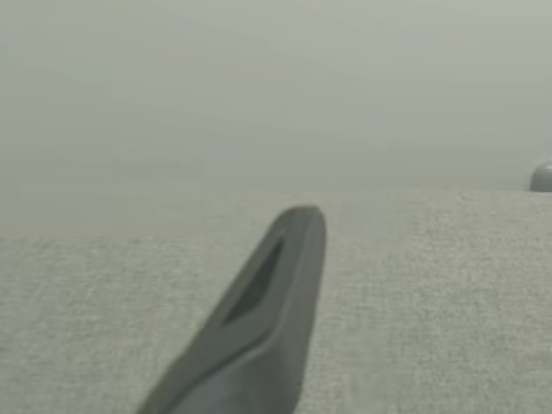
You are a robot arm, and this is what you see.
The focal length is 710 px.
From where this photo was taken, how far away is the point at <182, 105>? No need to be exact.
About 0.70 m from the camera.
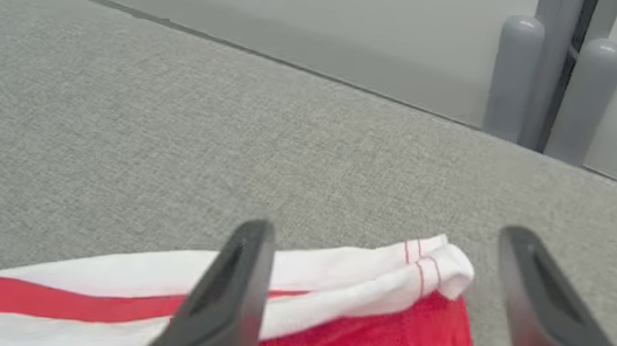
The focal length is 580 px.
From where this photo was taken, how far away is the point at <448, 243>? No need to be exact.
About 0.23 m from the camera.
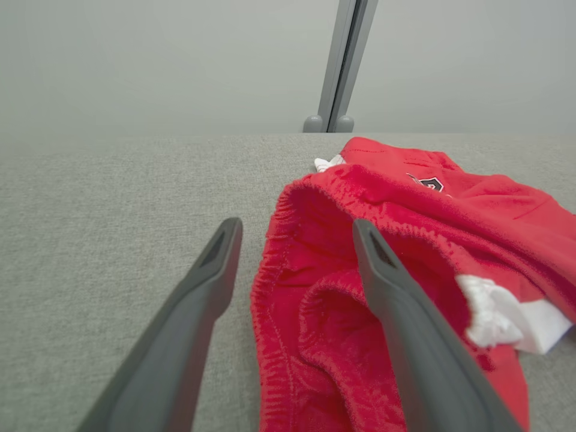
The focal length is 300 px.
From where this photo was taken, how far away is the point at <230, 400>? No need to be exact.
About 0.13 m from the camera.
